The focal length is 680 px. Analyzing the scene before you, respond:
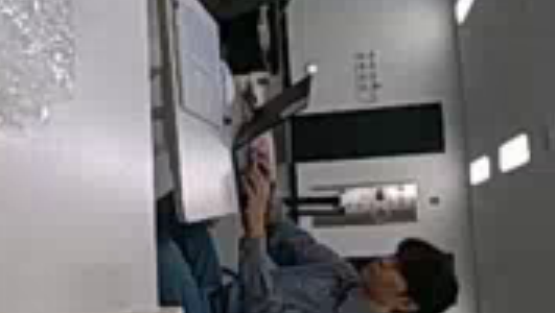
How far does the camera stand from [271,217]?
205.3 centimetres

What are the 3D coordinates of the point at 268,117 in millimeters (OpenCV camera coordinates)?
(-31, -99, 1772)

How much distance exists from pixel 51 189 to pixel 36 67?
9.6cm

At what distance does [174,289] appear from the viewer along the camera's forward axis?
1770mm

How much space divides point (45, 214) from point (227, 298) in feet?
5.40

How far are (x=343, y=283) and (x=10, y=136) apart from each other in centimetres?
171.8

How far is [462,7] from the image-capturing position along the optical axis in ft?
25.68

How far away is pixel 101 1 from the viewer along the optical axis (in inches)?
21.42

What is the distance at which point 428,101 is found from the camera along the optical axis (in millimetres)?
7806

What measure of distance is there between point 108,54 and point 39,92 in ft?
0.62

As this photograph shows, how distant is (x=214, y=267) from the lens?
6.678 ft

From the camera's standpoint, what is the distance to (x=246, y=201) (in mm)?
1769

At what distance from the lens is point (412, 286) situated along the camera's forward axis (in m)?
1.86

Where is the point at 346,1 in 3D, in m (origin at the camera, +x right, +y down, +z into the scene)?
(0.735, -1.734, 7.896)

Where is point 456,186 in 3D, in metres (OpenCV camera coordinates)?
(1.907, 0.335, 7.770)

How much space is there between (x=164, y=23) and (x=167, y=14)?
1.7 centimetres

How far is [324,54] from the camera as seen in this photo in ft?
25.76
